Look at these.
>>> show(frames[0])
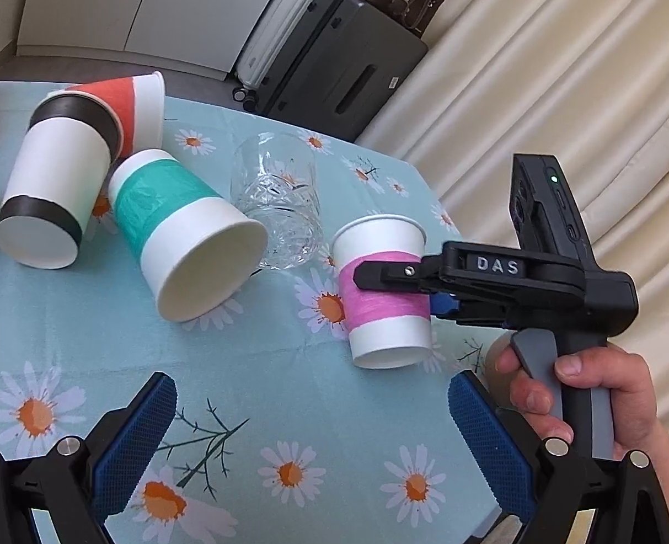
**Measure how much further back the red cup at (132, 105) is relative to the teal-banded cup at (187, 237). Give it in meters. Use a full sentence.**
The difference in camera distance, the red cup at (132, 105) minus the teal-banded cup at (187, 237), is 0.041 m.

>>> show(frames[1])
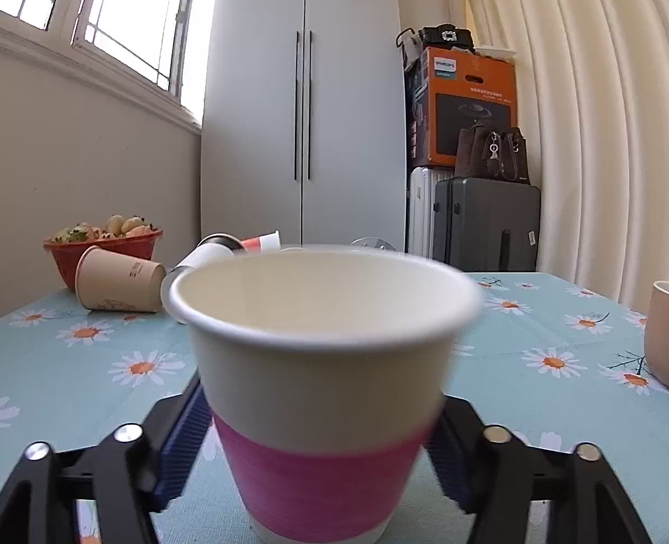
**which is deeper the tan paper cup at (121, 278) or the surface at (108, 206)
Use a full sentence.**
Comparing the tan paper cup at (121, 278) with the surface at (108, 206), the object at greater depth is the surface at (108, 206).

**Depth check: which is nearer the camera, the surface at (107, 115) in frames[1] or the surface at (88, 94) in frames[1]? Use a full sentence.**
Looking at the surface at (107, 115) in frames[1] and the surface at (88, 94) in frames[1], what sits nearer the lens is the surface at (88, 94) in frames[1].

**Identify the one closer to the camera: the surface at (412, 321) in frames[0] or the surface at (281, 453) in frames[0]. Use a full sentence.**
For the surface at (412, 321) in frames[0] versus the surface at (281, 453) in frames[0], closer to the camera is the surface at (281, 453) in frames[0].

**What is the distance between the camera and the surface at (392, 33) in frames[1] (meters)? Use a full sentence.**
The surface at (392, 33) in frames[1] is at a depth of 1.423 m.

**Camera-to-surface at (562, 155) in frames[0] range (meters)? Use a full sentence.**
Seen from the camera, the surface at (562, 155) in frames[0] lies at a depth of 0.758 m.

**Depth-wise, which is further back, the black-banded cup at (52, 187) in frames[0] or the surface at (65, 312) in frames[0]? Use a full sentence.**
Between the black-banded cup at (52, 187) in frames[0] and the surface at (65, 312) in frames[0], the more distant from the lens is the surface at (65, 312) in frames[0].

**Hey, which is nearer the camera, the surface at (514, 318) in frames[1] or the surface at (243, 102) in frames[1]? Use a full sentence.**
For the surface at (514, 318) in frames[1] versus the surface at (243, 102) in frames[1], closer to the camera is the surface at (514, 318) in frames[1].

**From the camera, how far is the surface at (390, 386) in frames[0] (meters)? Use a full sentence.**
From where the picture was taken, the surface at (390, 386) in frames[0] is about 0.255 m away.

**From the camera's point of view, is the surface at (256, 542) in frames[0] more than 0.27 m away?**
No.

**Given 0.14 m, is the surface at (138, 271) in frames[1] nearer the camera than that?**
No.

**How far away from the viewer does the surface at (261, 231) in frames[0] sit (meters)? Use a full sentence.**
The estimated depth of the surface at (261, 231) in frames[0] from the camera is 0.183 m.

